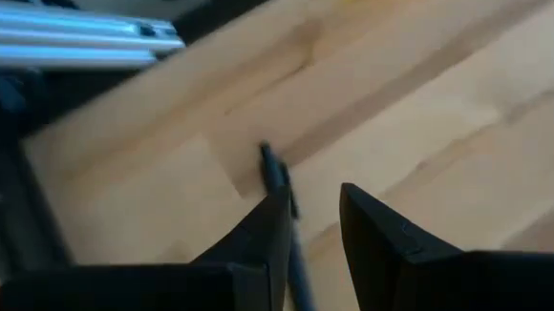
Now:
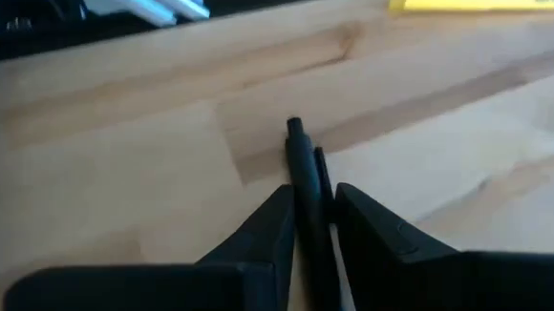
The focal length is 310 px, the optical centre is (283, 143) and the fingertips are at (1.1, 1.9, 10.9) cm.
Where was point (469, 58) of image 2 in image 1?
[420, 117]
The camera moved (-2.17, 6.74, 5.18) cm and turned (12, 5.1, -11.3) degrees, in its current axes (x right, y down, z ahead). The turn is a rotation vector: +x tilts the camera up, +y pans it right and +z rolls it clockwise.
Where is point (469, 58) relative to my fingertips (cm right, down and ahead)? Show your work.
Same point in image 1: (420, 117)
Lens distortion: small
With the camera's turn undone = (420, 117) rotated by (-12, -5.1, 11.3) degrees = (386, 206)
Parallax in y = 206 - 58 = 148 px
Pixels from centre = 206 - 143 = 63 px
Depth = (focal length * move down - pixels from centre * move ahead) / parallax = (310 * 6.74 - 63 * 5.18) / 148 = (2089.4 - 326.34) / 148 = 1763.06 / 148 = 11.9 cm
Right of the camera = (x - centre x) * depth / focal length = (469 - 283) * 11.9 / 310 = 7.1 cm
Down from the camera = (y - centre y) * depth / focal length = (58 - 143) * 11.9 / 310 = -3.3 cm
From the fingertips = (right, down, depth) - fingertips = (7.1, -3.3, 11.9) - (1.1, 1.9, 10.9) = (6.0, -5.2, 1.0) cm
Between the fingers? no
